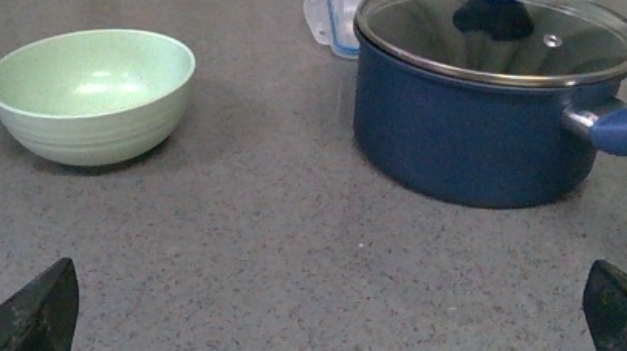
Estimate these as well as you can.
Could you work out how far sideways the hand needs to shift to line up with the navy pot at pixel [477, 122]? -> Right by 10.4 centimeters.
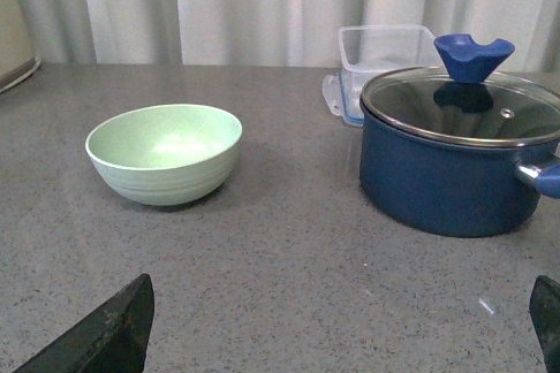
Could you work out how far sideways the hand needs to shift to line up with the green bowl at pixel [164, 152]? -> Left by 14.1 centimeters.
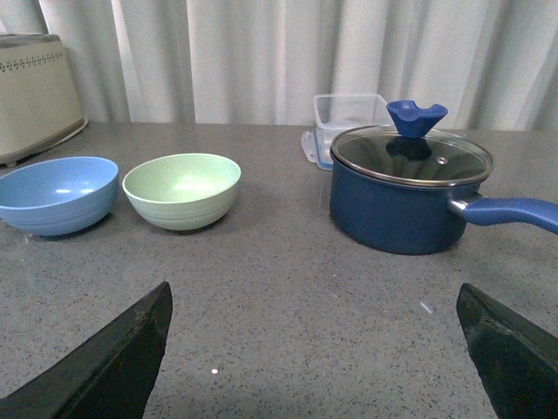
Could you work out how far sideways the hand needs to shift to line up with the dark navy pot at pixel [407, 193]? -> Right by 11.1 centimeters.
